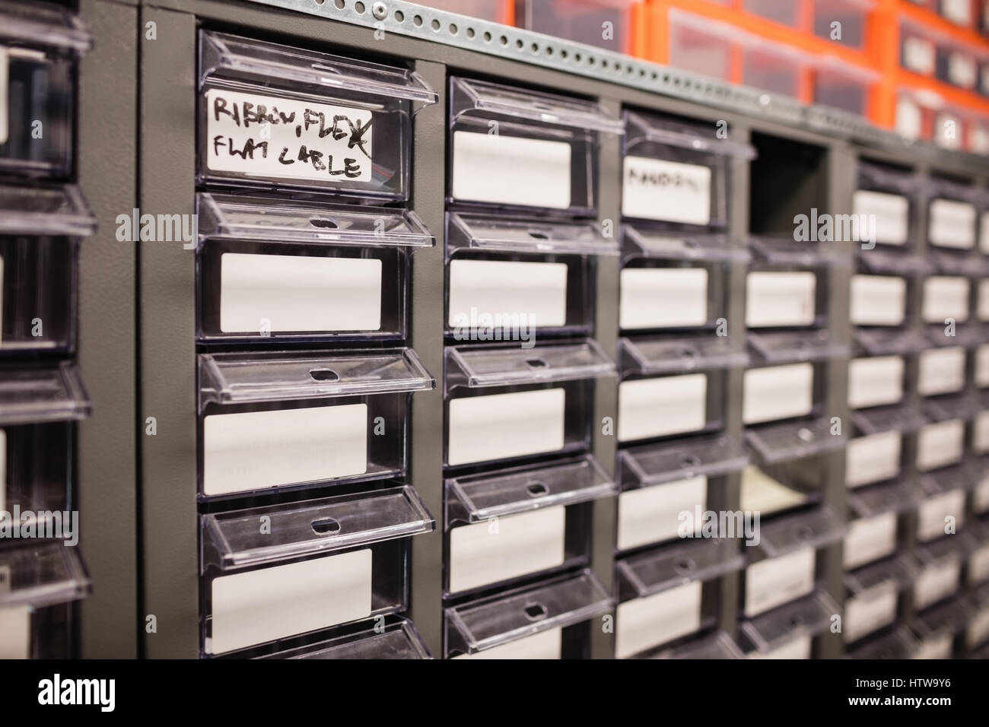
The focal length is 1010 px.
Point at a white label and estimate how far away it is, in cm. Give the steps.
Pixel: (287, 138)
Edges: (206, 125), (370, 150)
Apparent size = √((370 − 206)² + (150 − 125)²) = 166 px
Actual size ≈ 4.0 cm
Depth = focal length × actual size ÷ apparent size = 1010 × 4.0 ÷ 166 = 24.3 cm
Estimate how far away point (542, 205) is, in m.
0.291
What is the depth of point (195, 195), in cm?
23.1
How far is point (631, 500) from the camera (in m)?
0.322
